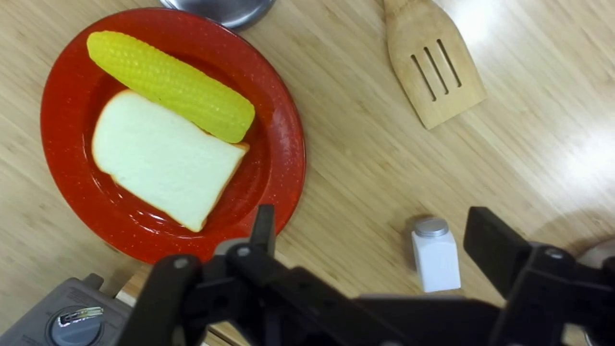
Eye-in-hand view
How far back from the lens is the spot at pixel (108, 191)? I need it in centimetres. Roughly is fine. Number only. 37
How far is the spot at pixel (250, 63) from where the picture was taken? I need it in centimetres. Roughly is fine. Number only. 31
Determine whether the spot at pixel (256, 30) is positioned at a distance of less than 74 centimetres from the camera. yep
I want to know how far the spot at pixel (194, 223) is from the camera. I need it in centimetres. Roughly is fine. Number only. 36
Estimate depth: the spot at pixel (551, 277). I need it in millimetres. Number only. 96
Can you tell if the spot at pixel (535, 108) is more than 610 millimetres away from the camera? nope
